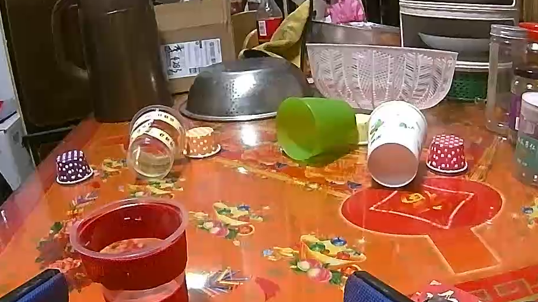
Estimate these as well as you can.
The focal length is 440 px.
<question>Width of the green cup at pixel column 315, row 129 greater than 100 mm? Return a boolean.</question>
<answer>False</answer>
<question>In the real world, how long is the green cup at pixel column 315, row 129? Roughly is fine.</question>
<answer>99 mm</answer>
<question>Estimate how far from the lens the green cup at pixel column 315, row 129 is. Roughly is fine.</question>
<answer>466 mm</answer>
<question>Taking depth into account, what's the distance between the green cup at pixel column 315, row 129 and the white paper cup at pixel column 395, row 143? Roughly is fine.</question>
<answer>106 mm</answer>
